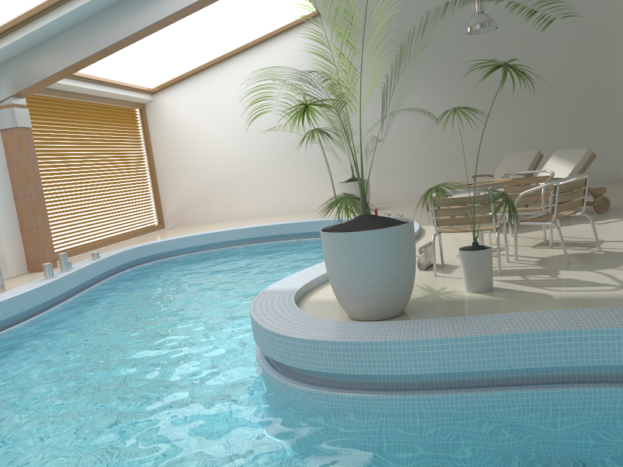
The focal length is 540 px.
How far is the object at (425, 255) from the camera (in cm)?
515.5
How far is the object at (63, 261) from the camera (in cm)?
738.8
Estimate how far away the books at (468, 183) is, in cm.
532.3
